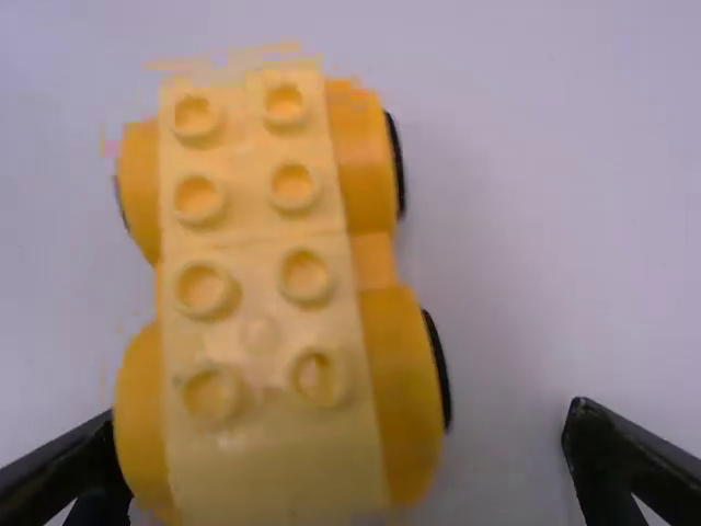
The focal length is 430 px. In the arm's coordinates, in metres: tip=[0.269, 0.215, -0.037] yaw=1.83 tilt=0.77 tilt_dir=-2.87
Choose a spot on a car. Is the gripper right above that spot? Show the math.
Car: pixel (256, 296)
Going straight down, the gripper lands at: (354, 425)
Error right in the image ≈ -0.014 m
Error up in the image ≈ 0.020 m
Image right, in the arm's axes = (cos(yaw), sin(yaw)) = (cos(1.83), sin(1.83)) = (-0.256, 0.967)
Image up, in the arm's axes = (-sin(yaw), cos(yaw)) = (-0.967, -0.256)
Move = error right × image right + error up × image up = -0.014 × (-0.256, 0.967) + 0.020 × (-0.967, -0.256) = (-0.016, -0.019) m
New position = tip + move = (0.269, 0.215) + (-0.016, -0.019) = (0.253, 0.196) m
Length of the move = √((-0.016)² + (-0.019)²) = 0.025 m
Lined up (within 0.02 m)? 0.025 ≥ 0.02, so no
